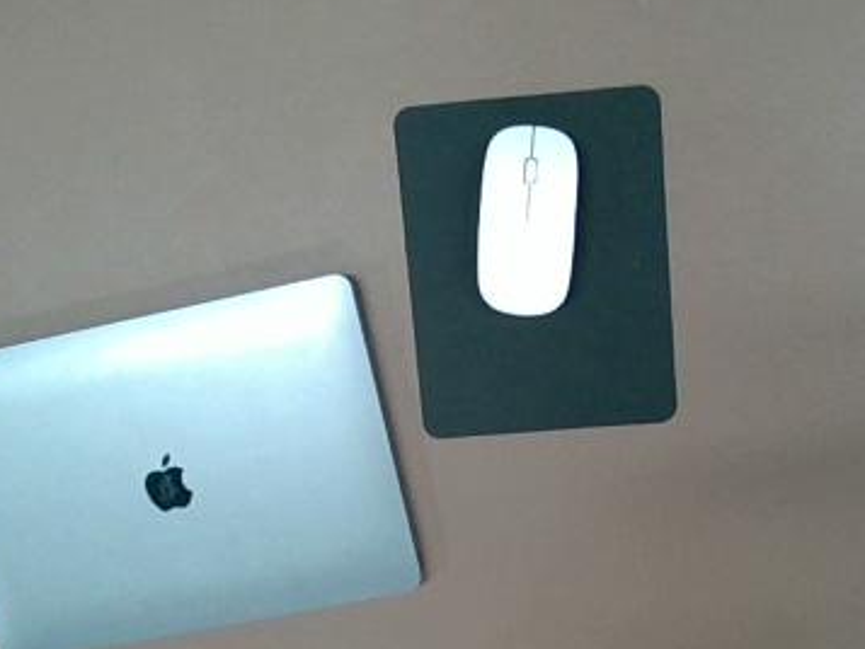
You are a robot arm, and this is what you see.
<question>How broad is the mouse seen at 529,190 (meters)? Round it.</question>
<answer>0.06</answer>
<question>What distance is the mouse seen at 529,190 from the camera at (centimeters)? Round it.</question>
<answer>56</answer>
